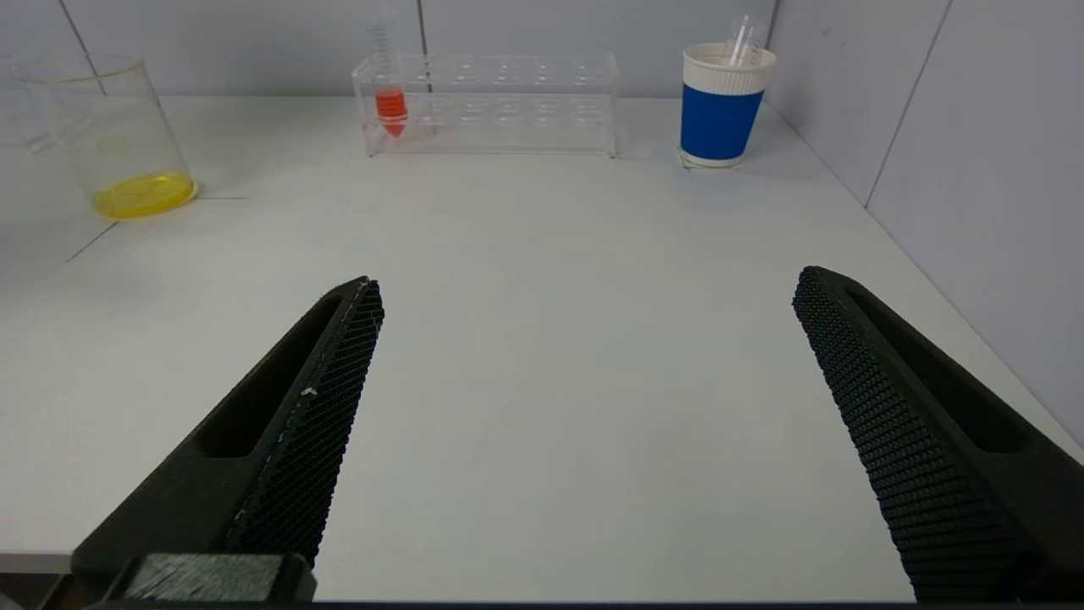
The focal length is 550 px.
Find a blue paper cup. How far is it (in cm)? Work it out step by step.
Position in the image: (724, 90)
Opposite edges: (683, 103), (758, 107)
Span in the image = √((758 − 683)² + (107 − 103)²) = 75 px
True span ≈ 6.3 cm
Distance from the camera = focal length × true span / span in the image = 550 × 6.3 / 75 = 46.2 cm
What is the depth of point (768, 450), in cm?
26.2
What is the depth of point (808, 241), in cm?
40.9
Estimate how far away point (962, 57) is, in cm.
34.3
